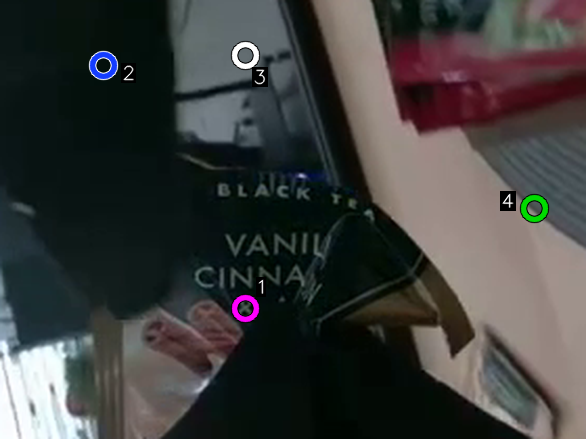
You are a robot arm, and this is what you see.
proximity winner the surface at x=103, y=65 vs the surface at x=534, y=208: the surface at x=103, y=65
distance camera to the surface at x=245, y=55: 322.3 cm
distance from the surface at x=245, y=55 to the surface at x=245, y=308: 323.5 cm
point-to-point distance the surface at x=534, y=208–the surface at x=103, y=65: 26.0 cm
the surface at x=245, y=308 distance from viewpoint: 9.6 cm
